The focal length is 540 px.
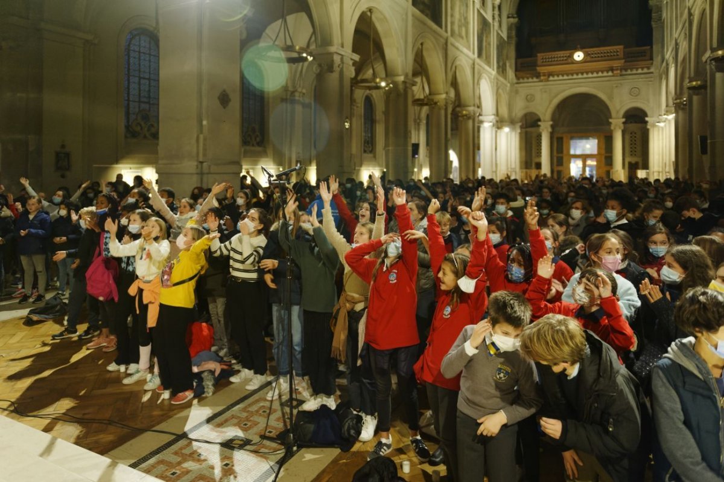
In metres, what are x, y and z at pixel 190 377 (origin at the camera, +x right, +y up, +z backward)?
(-1.56, -1.24, -4.92)

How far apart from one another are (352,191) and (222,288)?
6.22 meters

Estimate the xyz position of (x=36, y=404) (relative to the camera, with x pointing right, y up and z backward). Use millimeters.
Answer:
(-2887, -1447, -4777)

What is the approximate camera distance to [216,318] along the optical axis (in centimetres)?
603

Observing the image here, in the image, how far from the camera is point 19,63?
11633 mm

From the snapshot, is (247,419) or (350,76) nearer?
(247,419)

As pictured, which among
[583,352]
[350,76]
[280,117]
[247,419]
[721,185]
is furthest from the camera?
[280,117]

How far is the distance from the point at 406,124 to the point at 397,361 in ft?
46.3

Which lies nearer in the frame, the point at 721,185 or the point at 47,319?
the point at 47,319

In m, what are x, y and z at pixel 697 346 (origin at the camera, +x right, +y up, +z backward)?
(1.49, -0.47, -2.39)

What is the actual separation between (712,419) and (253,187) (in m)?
9.05

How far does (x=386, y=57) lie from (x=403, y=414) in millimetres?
14386

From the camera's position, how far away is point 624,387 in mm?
2482

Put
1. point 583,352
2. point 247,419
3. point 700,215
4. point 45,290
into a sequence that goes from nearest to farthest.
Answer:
1. point 583,352
2. point 247,419
3. point 700,215
4. point 45,290

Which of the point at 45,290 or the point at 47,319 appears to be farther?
the point at 45,290

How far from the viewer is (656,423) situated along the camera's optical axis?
2420 mm

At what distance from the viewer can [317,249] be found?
4688mm

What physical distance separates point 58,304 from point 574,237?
6.67m

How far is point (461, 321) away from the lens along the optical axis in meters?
3.47

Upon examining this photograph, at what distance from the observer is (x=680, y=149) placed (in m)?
19.5

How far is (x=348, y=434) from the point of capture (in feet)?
13.4

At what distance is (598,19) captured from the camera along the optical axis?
34.2 metres

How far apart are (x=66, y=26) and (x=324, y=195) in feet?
36.8
